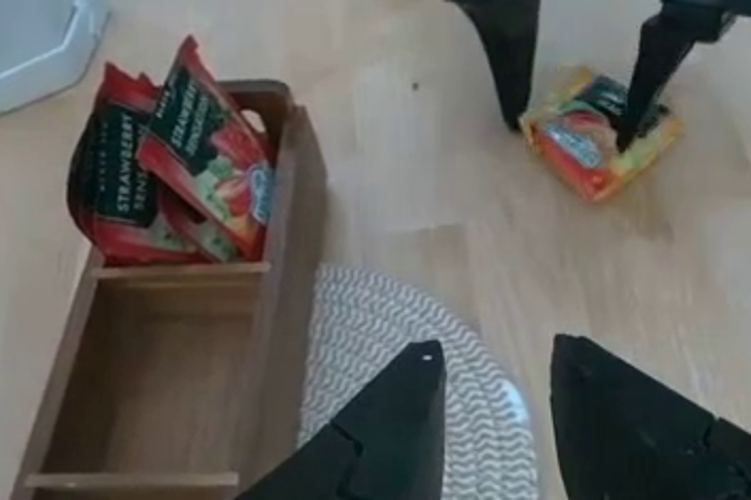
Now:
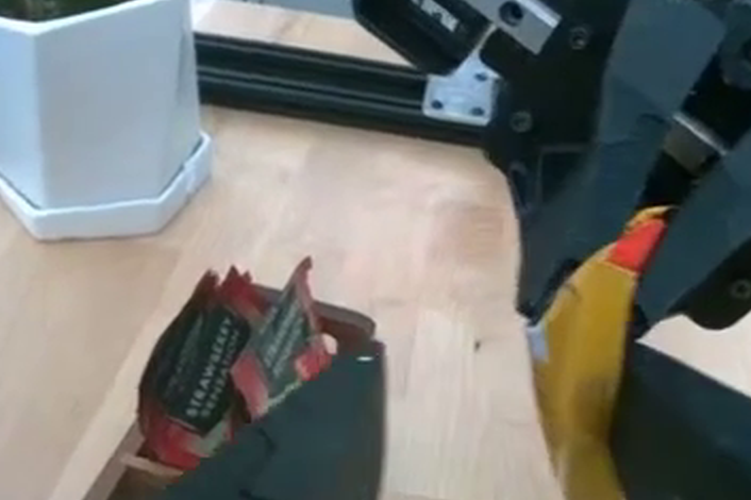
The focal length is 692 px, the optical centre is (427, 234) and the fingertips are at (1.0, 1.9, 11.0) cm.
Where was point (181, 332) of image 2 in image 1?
[93, 143]
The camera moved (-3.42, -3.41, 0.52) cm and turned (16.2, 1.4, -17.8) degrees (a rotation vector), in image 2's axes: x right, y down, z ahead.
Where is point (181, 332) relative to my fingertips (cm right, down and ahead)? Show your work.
Same point in image 1: (93, 143)
Lens distortion: small
Without the rotation = (93, 143) rotated by (-16.2, -1.4, 17.8) degrees = (92, 236)
Parallax in y = 236 − 332 = -96 px
Pixels from centre = 236 − 234 = 2 px
Depth = (focal length × move down − pixels from centre × move ahead) ÷ parallax = (692 × (-3.41) − 2 × 0.52) ÷ (-96) = (-2359.72 − 1.04) ÷ (-96) = -2360.76 ÷ (-96) = 24.6 cm
Right of the camera = (x − centre x) × depth ÷ focal length = (181 − 427) × 24.6 ÷ 692 = -8.7 cm
Down from the camera = (y − centre y) × depth ÷ focal length = (332 − 234) × 24.6 ÷ 692 = 3.5 cm
From the fingertips = (right, down, depth) − fingertips = (-8.7, 3.5, 24.6) − (1.0, 1.9, 11.0) = (-9.7, 1.6, 13.6) cm
Between the fingers? no
